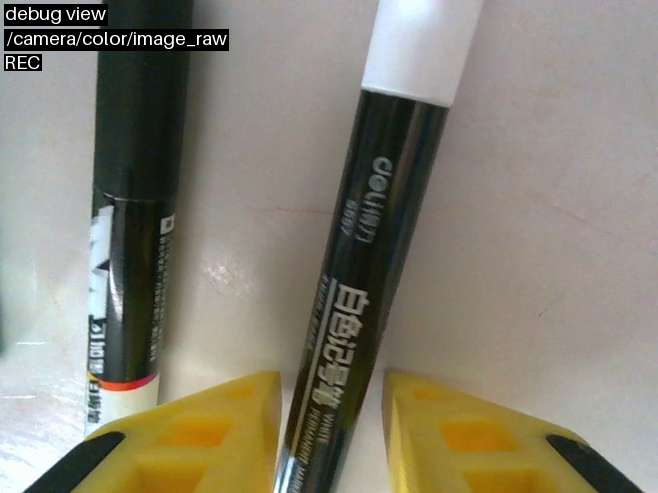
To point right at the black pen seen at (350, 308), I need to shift 0.3 centimetres to the right and 3.1 centimetres up.
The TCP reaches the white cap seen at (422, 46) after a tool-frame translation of 1.2 centimetres to the right, 7.2 centimetres up and 0.4 centimetres back.
